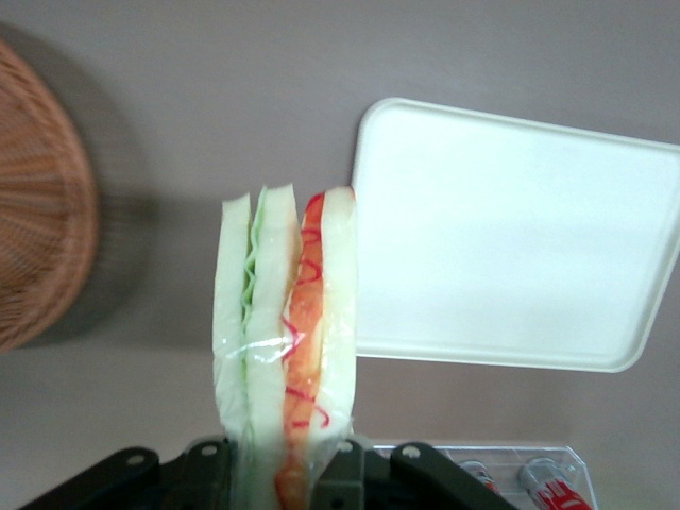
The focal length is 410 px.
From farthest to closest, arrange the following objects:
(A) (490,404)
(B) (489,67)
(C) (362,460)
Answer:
(A) (490,404), (B) (489,67), (C) (362,460)

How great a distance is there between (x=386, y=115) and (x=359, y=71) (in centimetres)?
4.7

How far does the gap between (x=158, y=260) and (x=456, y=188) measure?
30.7 centimetres

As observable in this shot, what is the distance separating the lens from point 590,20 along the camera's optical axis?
0.395 metres

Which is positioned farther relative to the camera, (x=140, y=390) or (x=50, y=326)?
(x=140, y=390)

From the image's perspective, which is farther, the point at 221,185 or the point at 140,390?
the point at 140,390

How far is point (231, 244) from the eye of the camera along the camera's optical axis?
0.129 metres

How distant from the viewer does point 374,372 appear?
0.468 metres

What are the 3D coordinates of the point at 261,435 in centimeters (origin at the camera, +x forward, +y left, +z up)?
(11.4, 2.2, -4.8)

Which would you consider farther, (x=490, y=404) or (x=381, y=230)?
(x=490, y=404)

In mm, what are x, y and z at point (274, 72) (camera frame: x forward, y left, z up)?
(376, 62, 172)

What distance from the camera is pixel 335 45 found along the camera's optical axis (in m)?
0.375

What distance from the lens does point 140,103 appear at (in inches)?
14.52

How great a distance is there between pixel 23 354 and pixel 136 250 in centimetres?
16.2

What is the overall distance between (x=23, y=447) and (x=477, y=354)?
1.669ft

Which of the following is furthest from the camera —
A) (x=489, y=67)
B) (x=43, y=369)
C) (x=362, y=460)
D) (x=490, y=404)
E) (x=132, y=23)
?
(x=490, y=404)

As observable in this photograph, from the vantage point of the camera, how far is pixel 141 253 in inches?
15.87

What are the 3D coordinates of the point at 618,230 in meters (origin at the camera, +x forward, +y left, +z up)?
(0.454, -0.306, 0.034)

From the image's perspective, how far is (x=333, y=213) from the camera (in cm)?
13.3

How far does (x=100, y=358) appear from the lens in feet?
1.399

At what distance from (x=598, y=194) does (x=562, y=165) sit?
0.056 m

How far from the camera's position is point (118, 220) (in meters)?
0.392

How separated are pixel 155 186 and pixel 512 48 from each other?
0.366m
